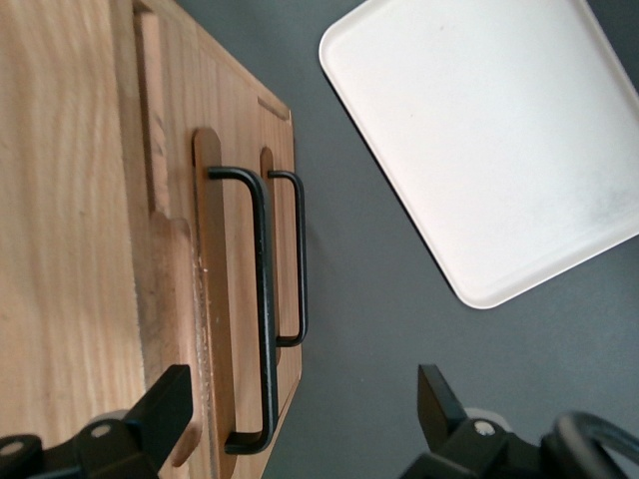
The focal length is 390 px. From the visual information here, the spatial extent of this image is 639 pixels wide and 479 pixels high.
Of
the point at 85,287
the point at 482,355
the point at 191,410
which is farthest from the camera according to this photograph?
the point at 482,355

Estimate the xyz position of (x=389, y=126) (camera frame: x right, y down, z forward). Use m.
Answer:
(0.077, -0.134, 0.453)

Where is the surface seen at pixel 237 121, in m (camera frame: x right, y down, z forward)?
(-0.060, -0.082, 0.265)

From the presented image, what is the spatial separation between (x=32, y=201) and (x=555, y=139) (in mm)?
479

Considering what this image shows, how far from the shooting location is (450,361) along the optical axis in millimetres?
485

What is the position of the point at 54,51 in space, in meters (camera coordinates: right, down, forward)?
(-0.107, -0.075, 0.151)

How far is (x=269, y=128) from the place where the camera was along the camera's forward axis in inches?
14.05

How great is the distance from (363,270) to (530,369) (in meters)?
0.239

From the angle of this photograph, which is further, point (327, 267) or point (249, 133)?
point (327, 267)

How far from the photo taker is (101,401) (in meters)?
0.169

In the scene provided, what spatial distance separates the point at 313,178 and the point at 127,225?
0.335 m

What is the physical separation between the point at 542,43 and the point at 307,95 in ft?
0.878

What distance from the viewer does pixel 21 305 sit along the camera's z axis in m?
0.172

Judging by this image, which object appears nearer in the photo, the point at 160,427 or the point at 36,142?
the point at 160,427

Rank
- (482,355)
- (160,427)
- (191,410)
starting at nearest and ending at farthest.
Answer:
1. (160,427)
2. (191,410)
3. (482,355)

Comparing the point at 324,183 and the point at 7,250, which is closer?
the point at 7,250

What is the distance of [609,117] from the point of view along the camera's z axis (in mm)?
419

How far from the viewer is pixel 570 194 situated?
436 mm

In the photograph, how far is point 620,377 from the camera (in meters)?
0.457

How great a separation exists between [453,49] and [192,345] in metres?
0.416

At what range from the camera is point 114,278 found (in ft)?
0.525

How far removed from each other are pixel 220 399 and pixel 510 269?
37.3 cm

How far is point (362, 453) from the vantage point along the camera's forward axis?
0.522 m
